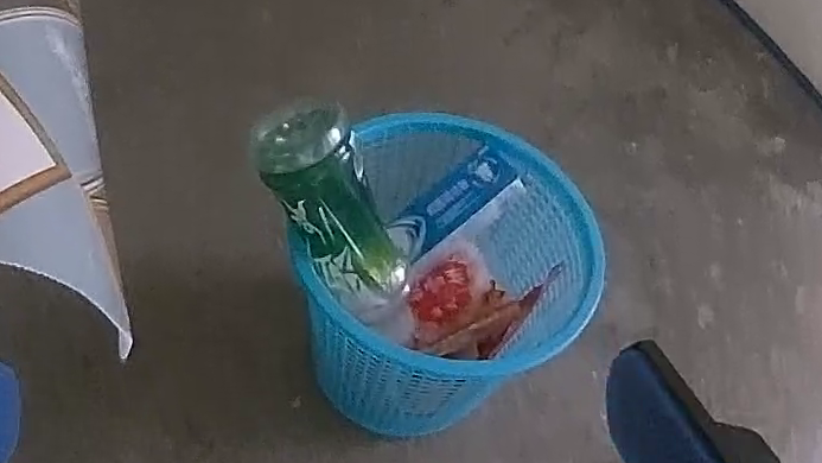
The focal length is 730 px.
Is the green bottle at <305, 157> too wide to fit between gripper fingers that open to 100 mm?

No.

Moving the green bottle at <305, 157> toward the blue basket at <384, 387>: up or down, as seen in the picture?

Down.

